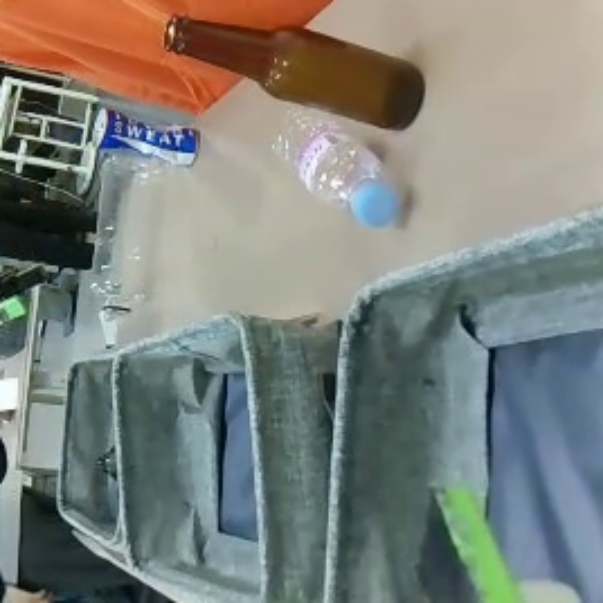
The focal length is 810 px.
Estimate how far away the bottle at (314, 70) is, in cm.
58.7
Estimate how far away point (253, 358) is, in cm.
53.9
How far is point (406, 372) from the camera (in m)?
0.48
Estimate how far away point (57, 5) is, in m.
0.86
